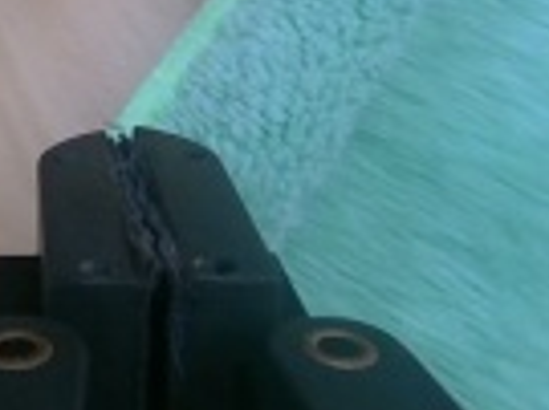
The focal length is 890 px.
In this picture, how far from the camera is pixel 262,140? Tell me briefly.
Pixel 262,140 lies at roughly 15.0 centimeters from the camera.
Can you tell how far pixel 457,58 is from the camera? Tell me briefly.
The depth of pixel 457,58 is 18.1 centimeters.
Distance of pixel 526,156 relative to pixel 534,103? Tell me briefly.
A straight line from pixel 534,103 to pixel 526,156 would be 1.2 centimeters long.
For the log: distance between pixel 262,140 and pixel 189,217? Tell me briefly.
Between pixel 262,140 and pixel 189,217, the distance is 6.4 centimeters.
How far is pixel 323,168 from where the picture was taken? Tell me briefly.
The distance from the camera to pixel 323,168 is 16.4 centimeters.
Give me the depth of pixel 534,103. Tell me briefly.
The camera is separated from pixel 534,103 by 18.0 centimeters.
